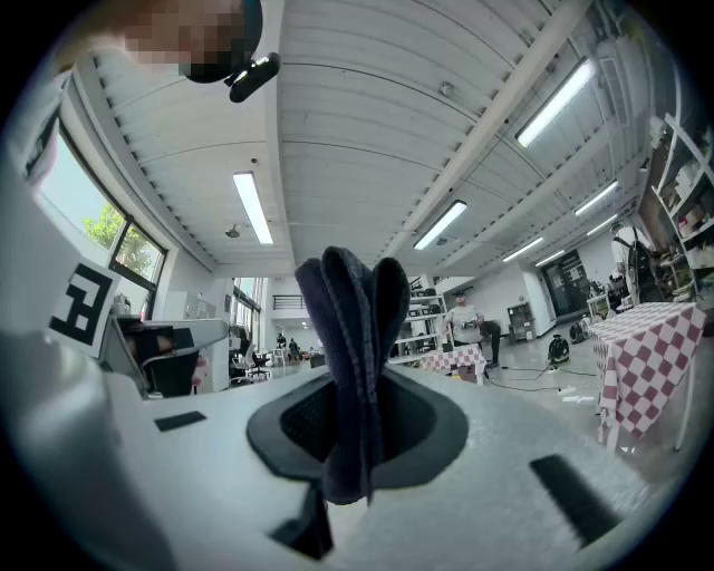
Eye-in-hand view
### Less than 1 m from the camera: is that where the spot at pixel x=281, y=214 is? Write 1 for yes and 0 for no.
0

### How far is the spot at pixel x=451, y=269 from the spot at pixel x=463, y=276? No need to be exact.
0.6 m.

### So which is further, the spot at pixel x=351, y=247 or the spot at pixel x=451, y=269?
The spot at pixel x=451, y=269.

### If I'm looking through this camera, how far away is the spot at pixel x=502, y=258? No need to be exact.
4.2 m.

### Find the depth of the spot at pixel x=456, y=201. No need to be exact.
1.9 m.

### What's the 3D distance the spot at pixel x=456, y=201 to the spot at pixel x=502, y=258? No need to be exact.
3.9 m.

